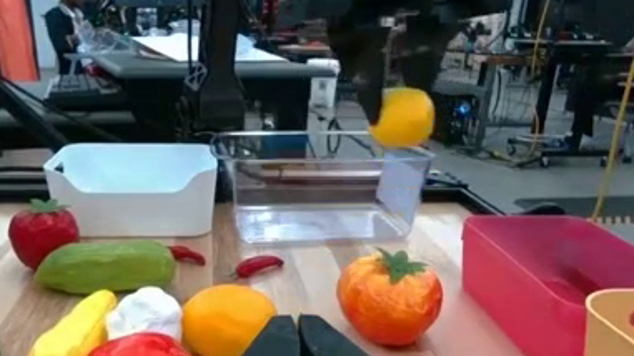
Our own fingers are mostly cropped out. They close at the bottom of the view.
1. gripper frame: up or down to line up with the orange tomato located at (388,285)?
down
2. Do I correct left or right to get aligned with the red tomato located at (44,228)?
left
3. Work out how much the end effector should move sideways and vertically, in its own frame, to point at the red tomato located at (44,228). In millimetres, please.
left: 202 / down: 103
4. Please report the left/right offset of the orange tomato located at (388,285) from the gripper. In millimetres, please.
right: 96
